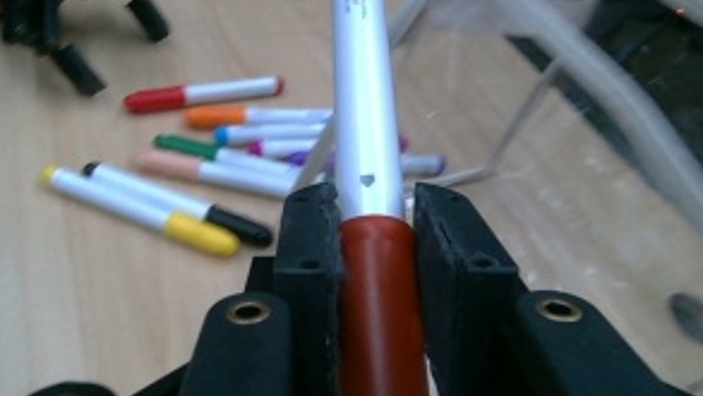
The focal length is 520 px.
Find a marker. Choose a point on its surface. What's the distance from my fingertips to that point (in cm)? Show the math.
Where the fingertips would meet: pixel (371, 220), depth ≈ 11.2 cm
Marker: pixel (181, 226), depth ≈ 33.2 cm
Forward = object depth - fingertip depth = 33.2 - 11.2 = 22.0 cm
Right of the fingertips ≈ -10.3 cm
Down from the fingertips ≈ 1.7 cm
Straight-line distance = sqrt(forward^2 + right^2 + down^2) = sqrt(22.0^2 + (-10.3)^2 + 1.7^2) = 24.4 cm
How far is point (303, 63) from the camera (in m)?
0.51
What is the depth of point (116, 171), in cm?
35.0
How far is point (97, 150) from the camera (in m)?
0.38
